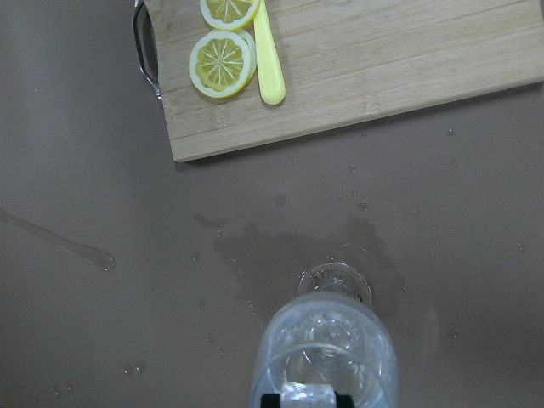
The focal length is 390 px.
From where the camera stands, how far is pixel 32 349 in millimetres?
423

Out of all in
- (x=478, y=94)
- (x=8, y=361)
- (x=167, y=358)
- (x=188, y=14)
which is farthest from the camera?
(x=8, y=361)

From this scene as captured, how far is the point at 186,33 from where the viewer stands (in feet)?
1.196

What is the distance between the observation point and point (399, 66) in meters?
0.331

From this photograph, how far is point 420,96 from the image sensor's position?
0.329 m

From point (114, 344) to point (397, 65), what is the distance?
38.2 cm

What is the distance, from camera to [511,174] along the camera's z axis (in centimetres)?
33.2

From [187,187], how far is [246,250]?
0.085 metres

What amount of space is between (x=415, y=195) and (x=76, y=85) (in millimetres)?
353

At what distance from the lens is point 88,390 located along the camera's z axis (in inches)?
16.19

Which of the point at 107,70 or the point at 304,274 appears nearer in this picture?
the point at 304,274

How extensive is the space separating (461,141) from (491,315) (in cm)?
15.2

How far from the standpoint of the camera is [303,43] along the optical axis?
34.5 centimetres

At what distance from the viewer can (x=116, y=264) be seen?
1.321 feet

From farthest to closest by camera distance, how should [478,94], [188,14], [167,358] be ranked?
1. [167,358]
2. [188,14]
3. [478,94]

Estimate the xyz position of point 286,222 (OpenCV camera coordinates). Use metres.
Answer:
(0.012, 0.018, 0.369)

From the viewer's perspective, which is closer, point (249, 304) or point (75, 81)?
point (249, 304)

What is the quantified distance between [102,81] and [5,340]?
30.1 centimetres

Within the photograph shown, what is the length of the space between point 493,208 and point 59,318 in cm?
43.9

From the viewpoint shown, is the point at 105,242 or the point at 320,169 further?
the point at 105,242

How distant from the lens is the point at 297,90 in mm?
347

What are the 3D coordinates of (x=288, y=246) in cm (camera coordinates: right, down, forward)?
(1.5, 4.1, 36.9)

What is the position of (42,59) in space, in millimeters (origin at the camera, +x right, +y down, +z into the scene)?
(-243, -152, 413)
